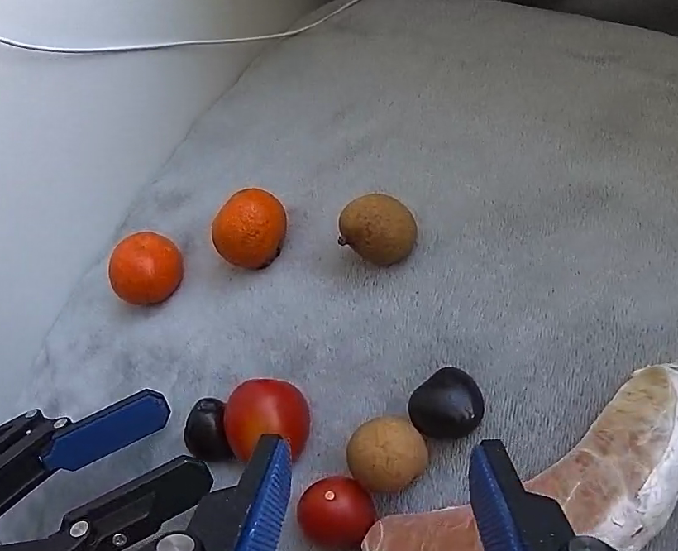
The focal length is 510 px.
distance camera point (307, 297) 216 mm.
distance camera the peeled pomelo segment at (620, 462) 111 mm.
distance camera point (298, 266) 228 mm.
distance camera the cherry tomato at (335, 511) 144 mm.
